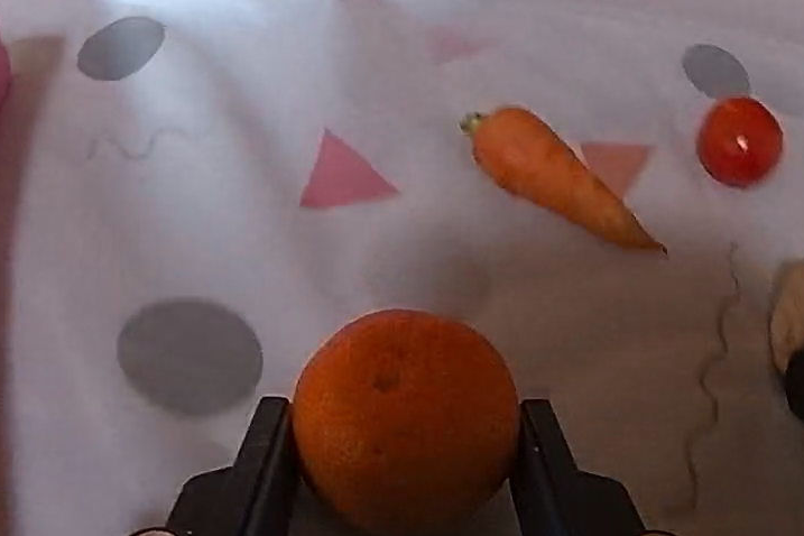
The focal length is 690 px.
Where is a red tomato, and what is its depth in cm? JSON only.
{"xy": [740, 134], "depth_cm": 19.1}
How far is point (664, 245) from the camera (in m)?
0.18
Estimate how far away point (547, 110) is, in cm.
21.4
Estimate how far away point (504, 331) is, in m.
0.15
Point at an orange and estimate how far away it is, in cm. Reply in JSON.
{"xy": [404, 402], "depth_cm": 9.7}
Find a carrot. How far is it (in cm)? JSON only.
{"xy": [516, 148], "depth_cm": 17.6}
